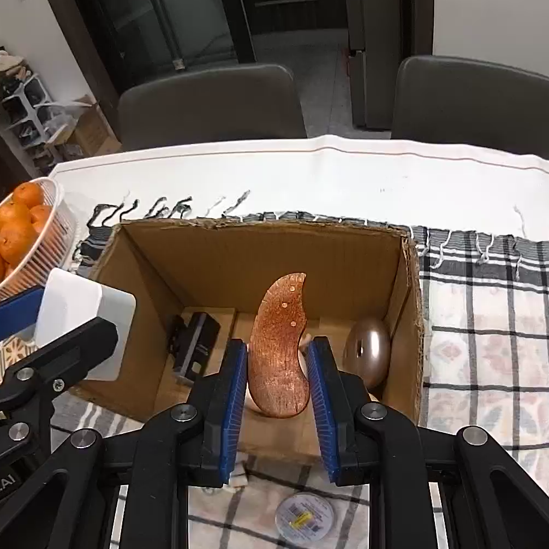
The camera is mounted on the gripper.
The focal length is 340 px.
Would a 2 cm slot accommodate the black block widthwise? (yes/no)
no
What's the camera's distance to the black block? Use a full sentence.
Seen from the camera, the black block lies at a depth of 30.9 cm.
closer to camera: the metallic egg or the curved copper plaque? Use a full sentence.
Of the metallic egg and the curved copper plaque, the shallower in depth is the curved copper plaque.
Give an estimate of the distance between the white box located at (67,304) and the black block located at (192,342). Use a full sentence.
The distance from the white box to the black block is 18.1 cm.
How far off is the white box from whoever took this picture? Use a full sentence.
From where the picture was taken, the white box is about 13.8 cm away.
